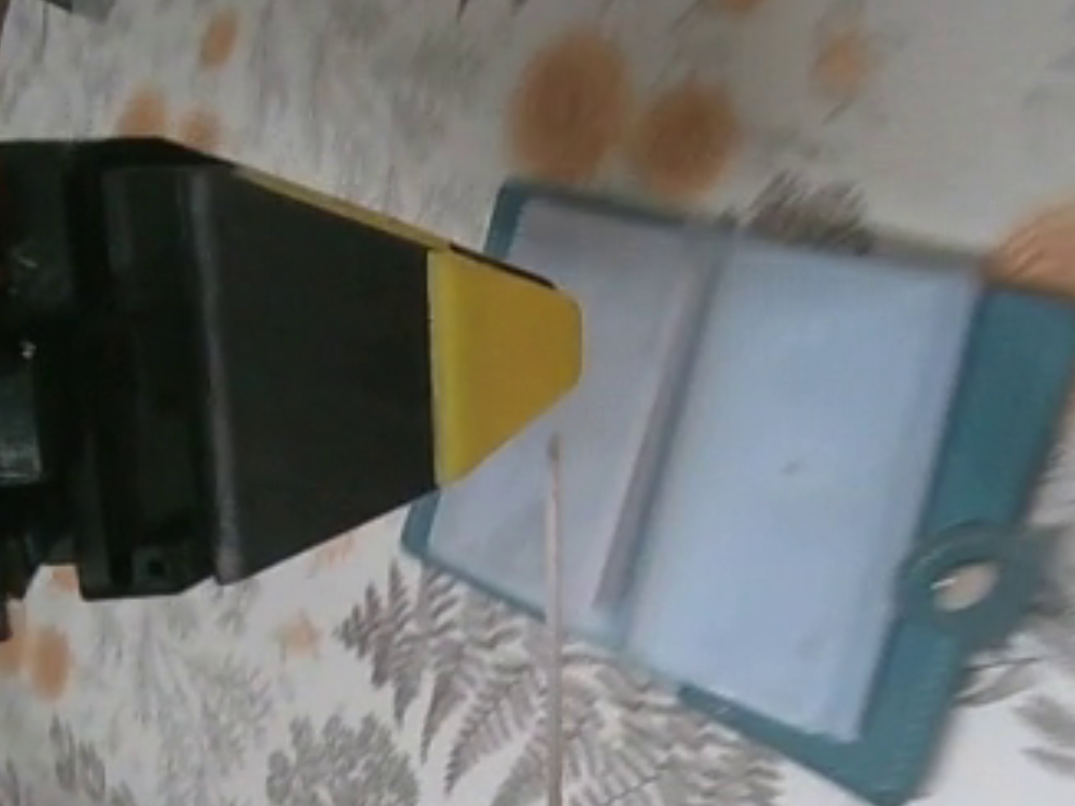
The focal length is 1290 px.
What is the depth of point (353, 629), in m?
0.377
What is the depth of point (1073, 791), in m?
0.237
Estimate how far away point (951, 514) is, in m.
0.248
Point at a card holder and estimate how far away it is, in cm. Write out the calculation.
Position in the image: (807, 435)
Endpoints: (684, 691), (807, 248)
Span in pixels = √((807 − 684)² + (691 − 248)²) = 460 px
True span ≈ 10.0 cm
Distance = focal length × true span / span in pixels = 1290 × 10.0 / 460 = 28.0 cm
